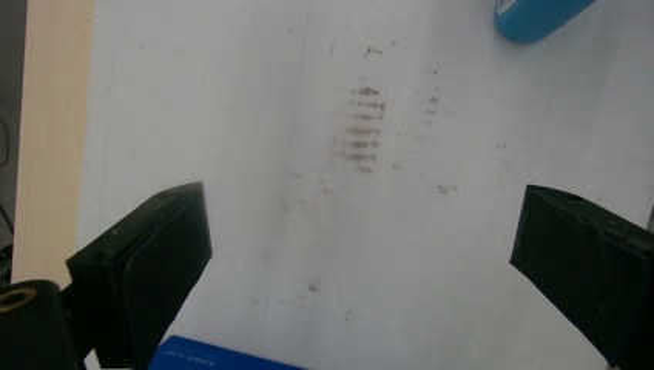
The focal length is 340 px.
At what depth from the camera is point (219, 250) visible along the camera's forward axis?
1.028ft

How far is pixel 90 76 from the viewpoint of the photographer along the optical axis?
0.316 metres

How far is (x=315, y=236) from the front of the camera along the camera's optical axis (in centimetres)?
30.0

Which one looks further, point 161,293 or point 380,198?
point 380,198

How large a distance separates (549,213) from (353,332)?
0.259 m

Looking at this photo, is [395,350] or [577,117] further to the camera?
[395,350]

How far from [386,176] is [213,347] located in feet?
0.756

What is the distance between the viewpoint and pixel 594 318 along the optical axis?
2.65 inches

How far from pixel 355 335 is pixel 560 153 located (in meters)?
0.233

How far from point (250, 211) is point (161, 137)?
110mm

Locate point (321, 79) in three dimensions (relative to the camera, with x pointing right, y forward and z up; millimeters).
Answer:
(-5, 288, 91)

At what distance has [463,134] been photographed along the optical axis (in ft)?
0.909

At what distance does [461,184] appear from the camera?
11.05 inches

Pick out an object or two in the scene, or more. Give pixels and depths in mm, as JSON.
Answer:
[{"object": "bottle", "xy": [540, 16], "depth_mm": 219}]

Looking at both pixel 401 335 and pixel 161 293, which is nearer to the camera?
pixel 161 293

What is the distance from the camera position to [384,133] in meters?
0.285

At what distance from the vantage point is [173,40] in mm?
302

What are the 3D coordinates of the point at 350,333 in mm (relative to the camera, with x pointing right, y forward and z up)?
(21, 303, -135)
